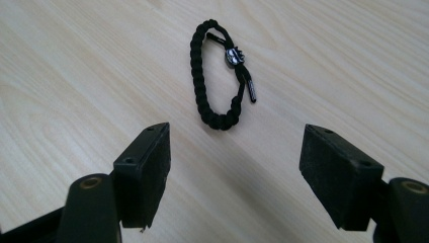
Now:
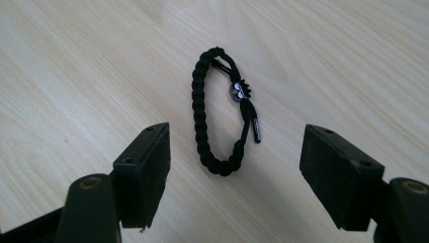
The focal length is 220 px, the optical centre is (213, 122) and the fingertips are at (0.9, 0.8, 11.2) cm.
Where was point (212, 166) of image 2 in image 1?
[212, 120]
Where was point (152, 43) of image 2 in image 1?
[152, 23]
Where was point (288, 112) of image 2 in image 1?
[280, 74]
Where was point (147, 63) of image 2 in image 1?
[148, 40]
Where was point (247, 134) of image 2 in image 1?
[243, 93]
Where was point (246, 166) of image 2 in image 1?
[244, 126]
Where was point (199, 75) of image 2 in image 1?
[196, 44]
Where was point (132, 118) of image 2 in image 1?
[137, 88]
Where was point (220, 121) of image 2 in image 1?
[217, 85]
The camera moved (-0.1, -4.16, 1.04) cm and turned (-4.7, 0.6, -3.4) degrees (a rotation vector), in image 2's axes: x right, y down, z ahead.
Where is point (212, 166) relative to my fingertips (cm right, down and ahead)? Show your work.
Same point in image 1: (212, 120)
Lens distortion: small
With the camera's turn undone = (212, 120) rotated by (4.7, -0.6, 3.4) degrees = (210, 102)
Disparity in y = 102 − 166 = -64 px
Pixels from centre = 102 − 122 = -20 px
Depth = (focal length × move down − pixels from centre × move ahead) / disparity = (220 × (-4.16) − (-20) × 1.04) / (-64) = (-915.2 − (-20.8)) / (-64) = -894.4 / (-64) = 14.0 cm
Right of the camera = (x − centre x) × depth / focal length = (212 − 213) × 14.0 / 220 = -0.1 cm
Down from the camera = (y − centre y) × depth / focal length = (166 − 122) × 14.0 / 220 = 2.8 cm
Offset = (right, down, depth) − fingertips = (-0.1, 2.8, 14.0) − (0.9, 0.8, 11.2) = (-1.0, 2.0, 2.8) cm
Between the fingers? no
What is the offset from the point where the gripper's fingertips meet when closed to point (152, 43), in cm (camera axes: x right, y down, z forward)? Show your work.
Same point in image 1: (152, 23)
Lens distortion: small
With the camera's turn undone = (152, 23) rotated by (4.7, -0.6, 3.4) degrees = (154, -4)
Disparity in y = -4 − 43 = -47 px
Pixels from centre = -4 − 122 = -126 px
Depth = (focal length × move down − pixels from centre × move ahead) / disparity = (220 × (-4.16) − (-126) × 1.04) / (-47) = (-915.2 − (-131.04)) / (-47) = -784.16 / (-47) = 16.7 cm
Right of the camera = (x − centre x) × depth / focal length = (152 − 213) × 16.7 / 220 = -4.6 cm
Down from the camera = (y − centre y) × depth / focal length = (43 − 122) × 16.7 / 220 = -6.0 cm
Offset = (right, down, depth) − fingertips = (-4.6, -6.0, 16.7) − (0.9, 0.8, 11.2) = (-5.5, -6.8, 5.5) cm
Between the fingers? no
